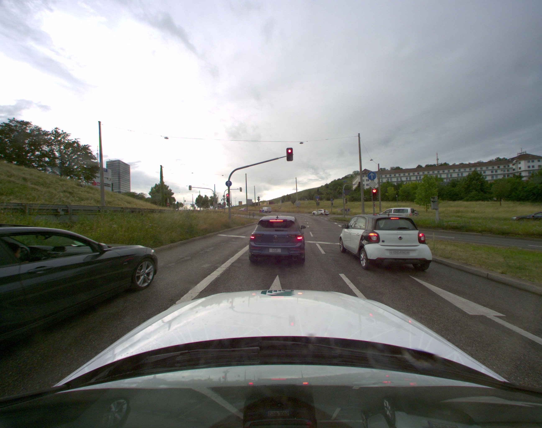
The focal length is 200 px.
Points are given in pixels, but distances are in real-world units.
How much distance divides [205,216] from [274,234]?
36.5ft

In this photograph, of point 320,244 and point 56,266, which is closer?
point 56,266

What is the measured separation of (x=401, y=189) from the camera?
72060 mm

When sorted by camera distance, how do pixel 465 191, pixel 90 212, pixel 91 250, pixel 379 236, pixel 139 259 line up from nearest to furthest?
pixel 91 250, pixel 139 259, pixel 379 236, pixel 90 212, pixel 465 191

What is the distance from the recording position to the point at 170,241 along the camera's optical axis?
9312 millimetres

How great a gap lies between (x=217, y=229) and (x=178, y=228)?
405cm

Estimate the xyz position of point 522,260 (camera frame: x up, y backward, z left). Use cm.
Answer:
(-145, -621, -760)

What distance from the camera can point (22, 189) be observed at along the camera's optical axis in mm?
20759

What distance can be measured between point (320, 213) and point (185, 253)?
3998 centimetres

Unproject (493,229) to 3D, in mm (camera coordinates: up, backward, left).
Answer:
(-1246, -14834, -16008)

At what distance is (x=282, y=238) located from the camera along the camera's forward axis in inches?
230

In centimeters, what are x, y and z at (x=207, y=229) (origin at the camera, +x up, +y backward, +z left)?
(-110, -1358, 451)

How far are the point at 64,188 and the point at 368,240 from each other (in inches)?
1429

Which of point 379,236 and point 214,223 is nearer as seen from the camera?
point 379,236

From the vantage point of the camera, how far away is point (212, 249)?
8415 millimetres

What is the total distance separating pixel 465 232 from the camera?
51.2ft

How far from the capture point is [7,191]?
61.3 ft

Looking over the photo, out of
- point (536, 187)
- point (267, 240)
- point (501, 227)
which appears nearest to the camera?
point (267, 240)

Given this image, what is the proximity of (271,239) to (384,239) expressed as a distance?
3025mm

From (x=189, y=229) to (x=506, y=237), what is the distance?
20.8m

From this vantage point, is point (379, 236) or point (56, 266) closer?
point (56, 266)

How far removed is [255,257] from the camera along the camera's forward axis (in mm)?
5848

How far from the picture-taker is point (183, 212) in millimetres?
13003
